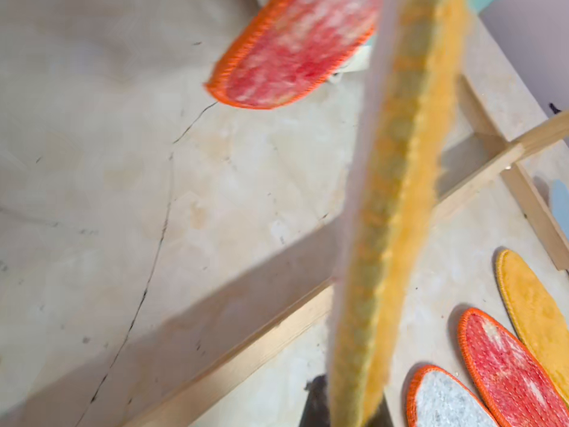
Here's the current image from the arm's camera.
**Question:** What's the z-distance of the point at x=550, y=242 from the camera?
A. 434 mm
B. 1347 mm
C. 764 mm
**Answer:** A. 434 mm

**Question:** From the camera, how far is the point at x=152, y=34?
A. 1195 mm
B. 293 mm
C. 592 mm
D. 2415 mm
**Answer:** B. 293 mm

**Question:** What's the distance from my viewpoint to the point at x=460, y=415?
A. 648 mm
B. 295 mm
**Answer:** B. 295 mm

**Question:** I want the one farther from the camera, the point at x=560, y=277 or the point at x=11, y=277.
A. the point at x=560, y=277
B. the point at x=11, y=277
**Answer:** A. the point at x=560, y=277

